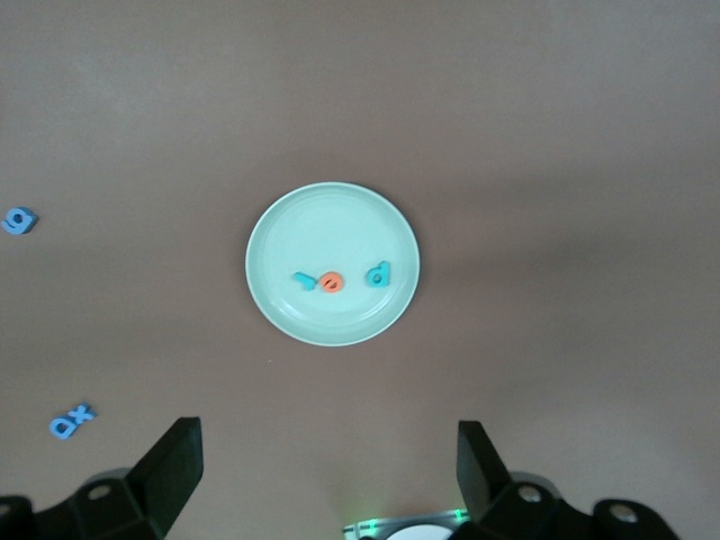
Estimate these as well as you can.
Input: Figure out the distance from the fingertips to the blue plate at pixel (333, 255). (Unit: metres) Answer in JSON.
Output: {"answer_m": 0.366}
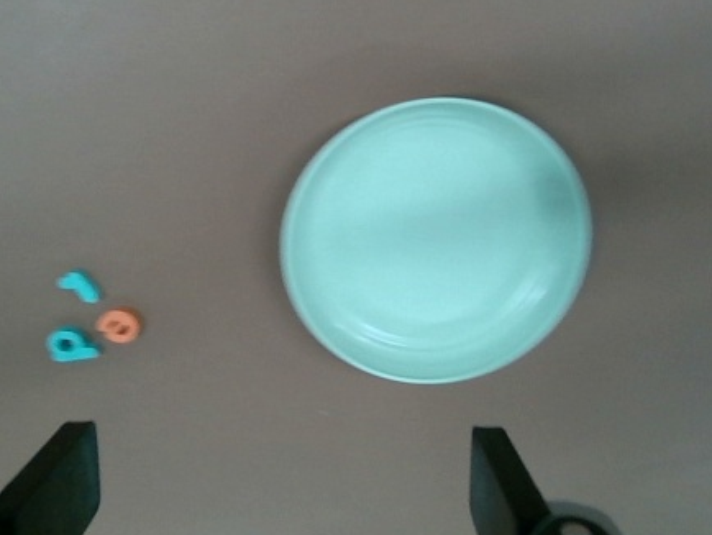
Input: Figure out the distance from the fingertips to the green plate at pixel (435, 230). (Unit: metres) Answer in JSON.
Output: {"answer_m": 0.284}
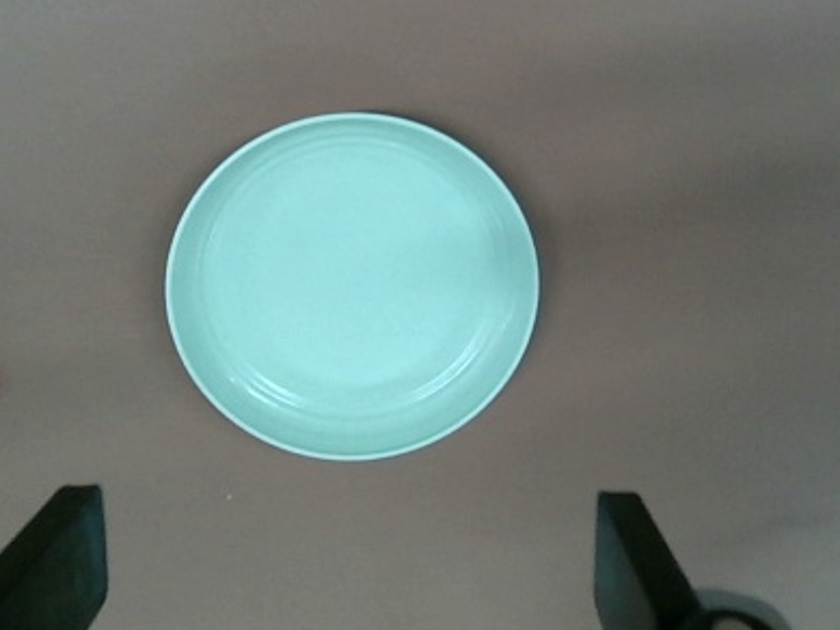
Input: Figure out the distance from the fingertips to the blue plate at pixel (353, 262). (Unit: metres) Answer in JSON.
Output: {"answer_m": 0.304}
